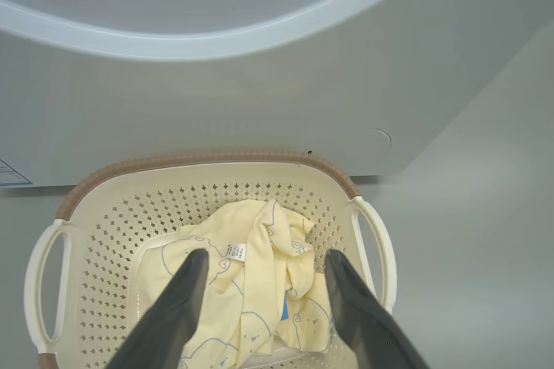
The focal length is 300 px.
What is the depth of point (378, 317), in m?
0.073
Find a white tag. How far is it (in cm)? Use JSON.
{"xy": [235, 253], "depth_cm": 30.4}
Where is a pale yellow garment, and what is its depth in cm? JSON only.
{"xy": [249, 286], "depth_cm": 29.8}
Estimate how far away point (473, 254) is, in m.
0.436
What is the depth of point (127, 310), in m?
0.333
